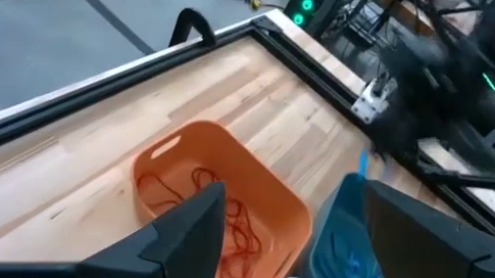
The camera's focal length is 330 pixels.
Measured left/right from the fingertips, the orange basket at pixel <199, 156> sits 4 in to the left.
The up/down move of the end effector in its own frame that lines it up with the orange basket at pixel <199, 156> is 5 in down.
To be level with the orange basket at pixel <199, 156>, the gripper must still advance 13 in.
